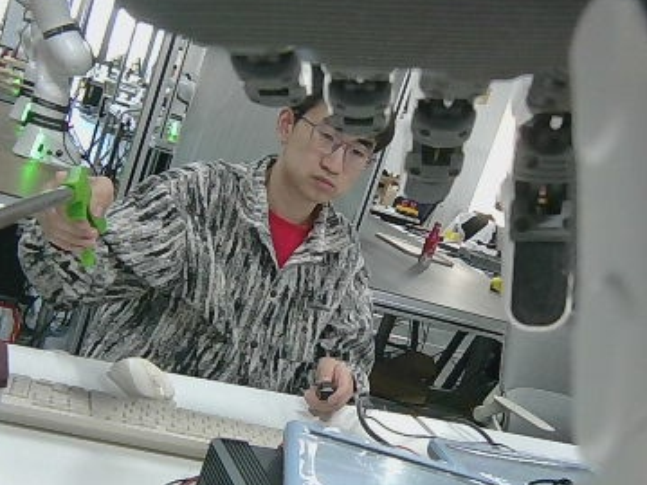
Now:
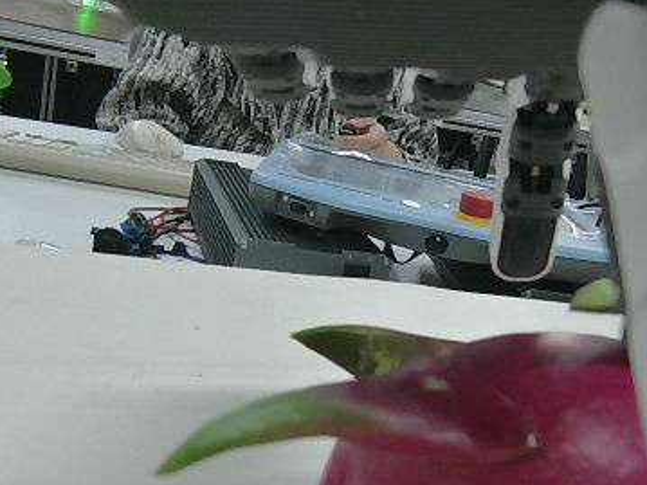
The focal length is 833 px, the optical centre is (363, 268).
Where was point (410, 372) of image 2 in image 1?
out of view
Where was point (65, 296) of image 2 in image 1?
out of view
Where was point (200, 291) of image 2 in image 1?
out of view
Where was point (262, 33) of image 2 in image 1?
on the gripper
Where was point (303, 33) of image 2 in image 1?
on the gripper
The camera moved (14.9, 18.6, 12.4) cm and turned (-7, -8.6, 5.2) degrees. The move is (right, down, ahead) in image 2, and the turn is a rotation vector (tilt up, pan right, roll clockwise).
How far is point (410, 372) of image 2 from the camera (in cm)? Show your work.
Same point in image 1: out of view, so can't triangulate
Estimated depth ~ 12.4 cm
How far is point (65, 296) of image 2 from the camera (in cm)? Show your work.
Same point in image 1: out of view, so can't triangulate
Estimated depth ~ 36.0 cm
